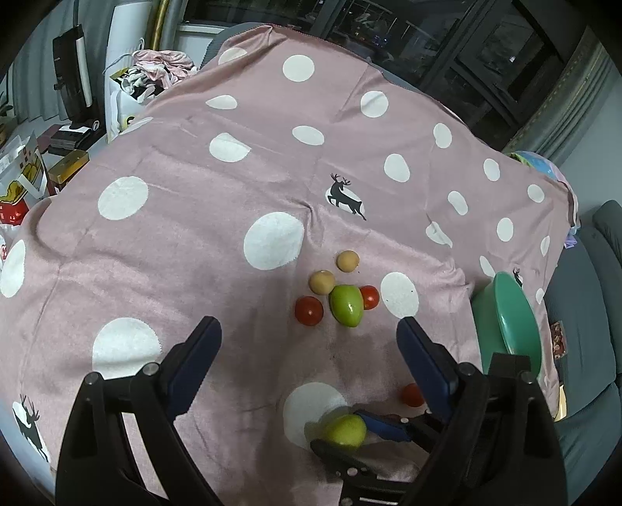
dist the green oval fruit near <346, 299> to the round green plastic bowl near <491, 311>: 22 cm
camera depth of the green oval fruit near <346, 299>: 23 cm
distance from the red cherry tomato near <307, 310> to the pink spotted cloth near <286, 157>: 26 cm
